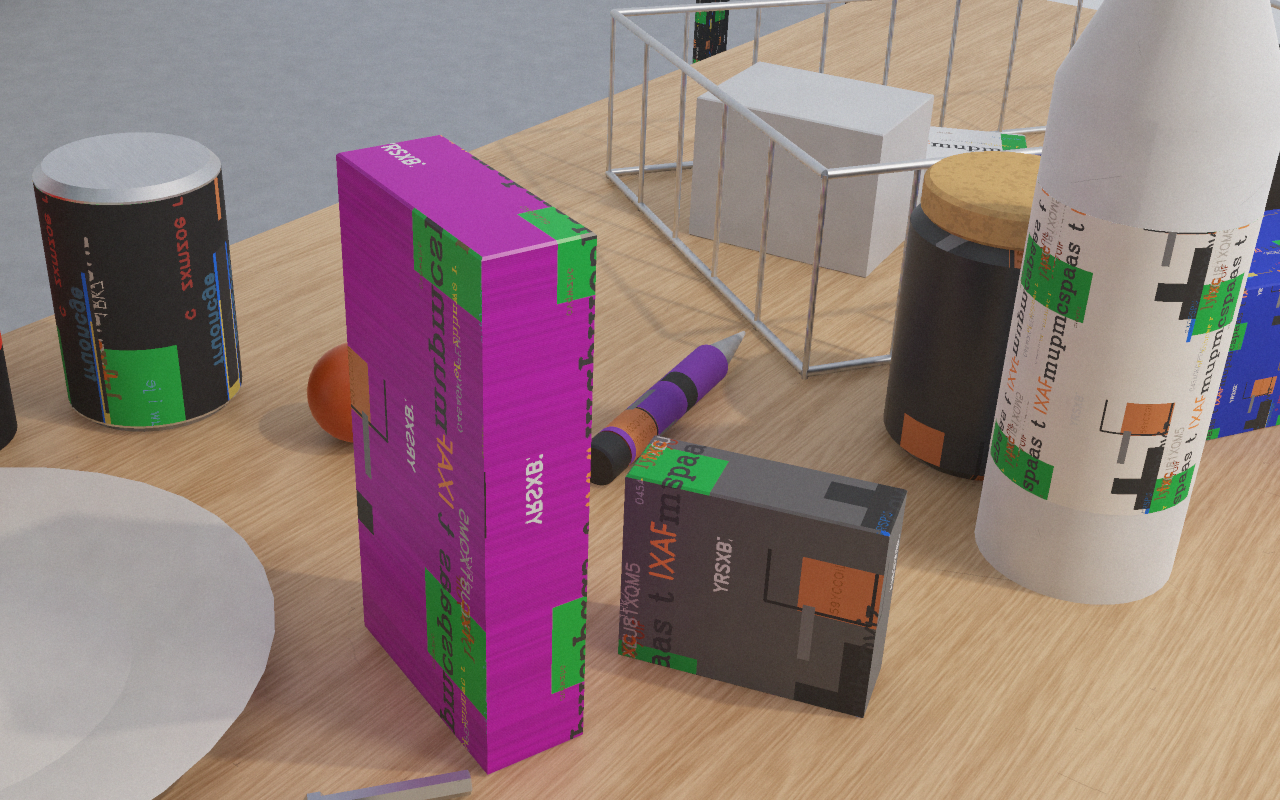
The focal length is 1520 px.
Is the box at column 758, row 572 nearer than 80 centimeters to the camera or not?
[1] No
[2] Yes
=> [2]
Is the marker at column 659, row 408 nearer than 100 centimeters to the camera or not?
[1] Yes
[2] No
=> [1]
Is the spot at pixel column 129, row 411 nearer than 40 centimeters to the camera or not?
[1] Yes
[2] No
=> [2]
